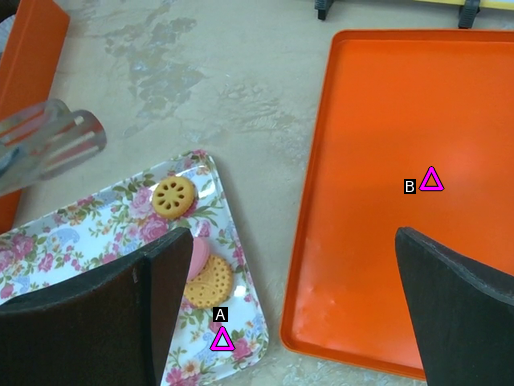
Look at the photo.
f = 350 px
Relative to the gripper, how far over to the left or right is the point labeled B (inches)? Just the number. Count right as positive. 4.9
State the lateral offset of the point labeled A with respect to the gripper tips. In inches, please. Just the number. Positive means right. -2.5
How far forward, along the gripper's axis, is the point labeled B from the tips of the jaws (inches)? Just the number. 5.1
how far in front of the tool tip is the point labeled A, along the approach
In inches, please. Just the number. 0.5
